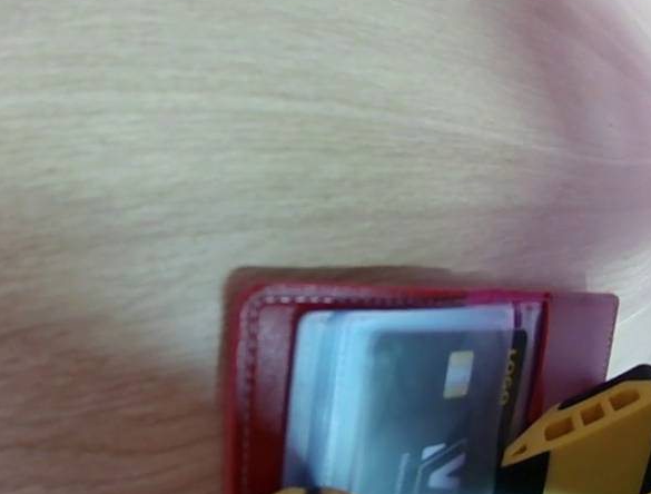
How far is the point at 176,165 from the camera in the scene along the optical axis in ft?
0.248

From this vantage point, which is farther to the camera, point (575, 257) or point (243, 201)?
point (575, 257)

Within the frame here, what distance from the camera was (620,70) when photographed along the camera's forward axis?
0.645 feet

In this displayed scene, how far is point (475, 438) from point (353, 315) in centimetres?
5.8

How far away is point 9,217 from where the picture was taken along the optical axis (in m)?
0.060

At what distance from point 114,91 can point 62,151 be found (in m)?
0.013

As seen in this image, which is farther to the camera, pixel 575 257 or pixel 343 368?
pixel 575 257

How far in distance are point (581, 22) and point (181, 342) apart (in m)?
0.204

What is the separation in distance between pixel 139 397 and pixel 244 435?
0.072 feet

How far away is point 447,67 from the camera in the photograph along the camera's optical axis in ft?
0.370

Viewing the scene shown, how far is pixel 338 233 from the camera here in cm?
9.6

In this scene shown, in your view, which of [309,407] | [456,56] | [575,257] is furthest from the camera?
[575,257]

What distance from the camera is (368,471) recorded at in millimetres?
95

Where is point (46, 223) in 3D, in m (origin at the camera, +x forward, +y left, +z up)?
(0.064, 0.043, 0.004)

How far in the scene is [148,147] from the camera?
0.238ft

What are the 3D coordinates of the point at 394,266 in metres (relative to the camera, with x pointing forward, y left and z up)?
(0.106, -0.016, -0.004)

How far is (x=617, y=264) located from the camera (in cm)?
19.5
